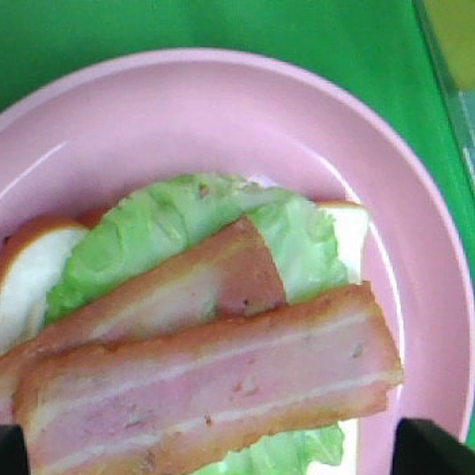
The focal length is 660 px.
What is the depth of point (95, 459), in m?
0.196
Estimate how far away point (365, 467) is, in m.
0.263
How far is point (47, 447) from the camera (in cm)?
18.9
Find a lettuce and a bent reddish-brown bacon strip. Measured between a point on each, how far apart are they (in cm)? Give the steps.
Lettuce: pixel (170, 215), depth ~ 20.3 cm
Bent reddish-brown bacon strip: pixel (146, 410), depth ~ 19.9 cm
Difference across the image ~ 5.9 cm
Depth difference = 20.3 - 19.9 = 0.4 cm
Straight-line distance = sqrt(difference across the image**2 + depth difference**2) = sqrt(5.9**2 + 0.4**2) = 5.9 cm
